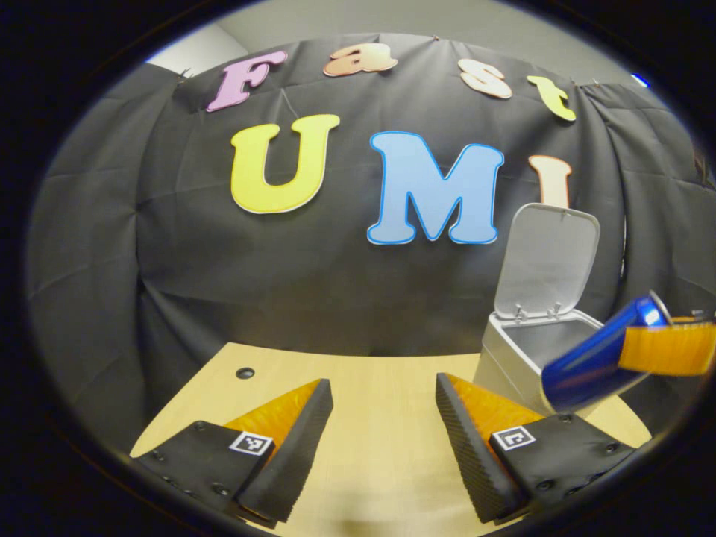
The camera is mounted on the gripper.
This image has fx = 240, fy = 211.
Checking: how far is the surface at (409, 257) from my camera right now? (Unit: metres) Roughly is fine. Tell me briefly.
0.60m from the camera.
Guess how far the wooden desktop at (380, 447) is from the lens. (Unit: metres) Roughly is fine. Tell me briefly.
Roughly 0.36m from the viewpoint.
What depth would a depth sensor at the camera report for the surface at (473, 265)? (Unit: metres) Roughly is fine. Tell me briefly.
0.58m, roughly.
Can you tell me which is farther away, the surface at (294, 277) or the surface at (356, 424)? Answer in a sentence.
I'd go with the surface at (294, 277).
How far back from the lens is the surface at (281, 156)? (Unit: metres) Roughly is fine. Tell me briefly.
Depth: 0.55m.
